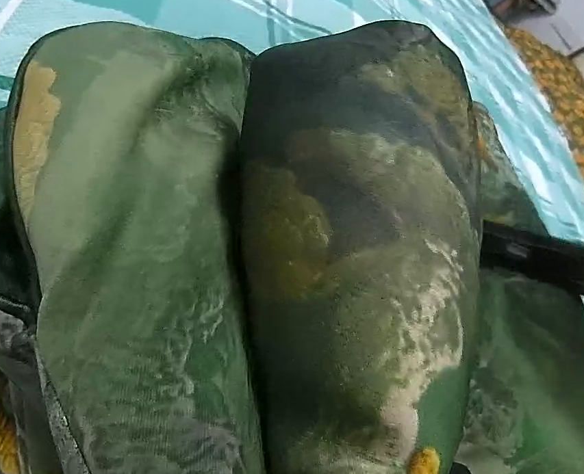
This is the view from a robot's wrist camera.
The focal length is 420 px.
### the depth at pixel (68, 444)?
59 mm

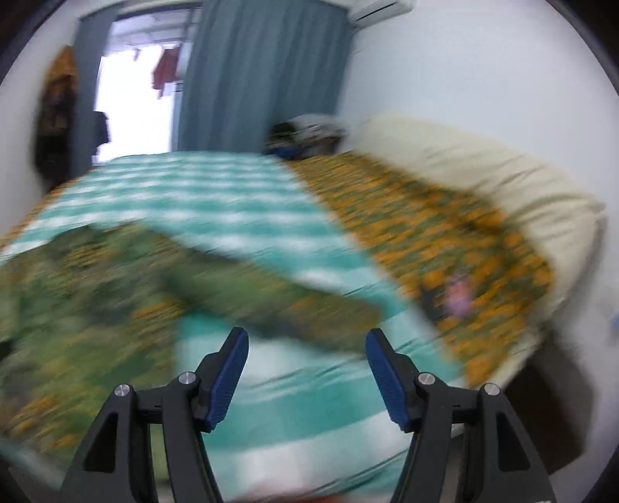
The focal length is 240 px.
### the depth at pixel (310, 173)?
1293 mm

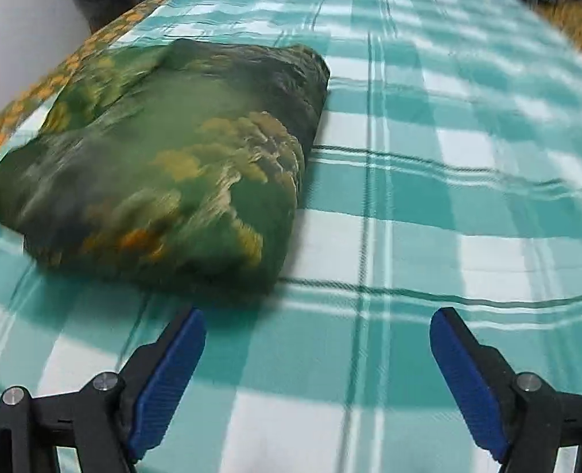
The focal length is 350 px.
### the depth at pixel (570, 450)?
158 mm

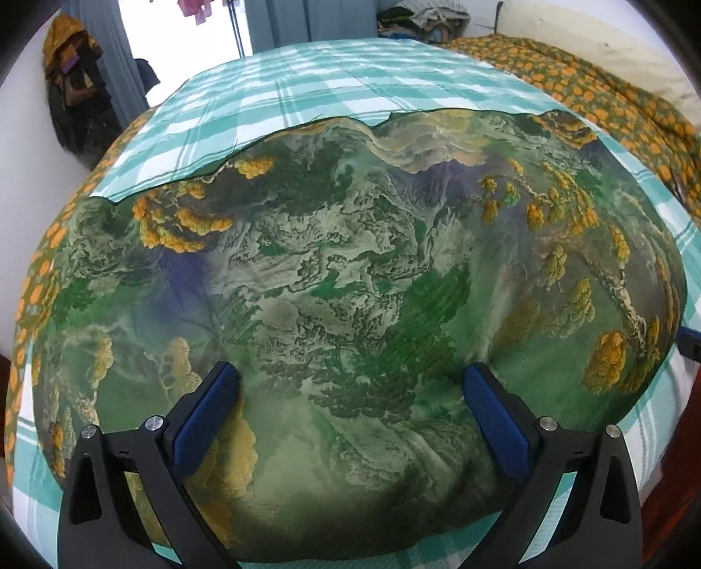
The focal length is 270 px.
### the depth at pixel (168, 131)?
469 mm

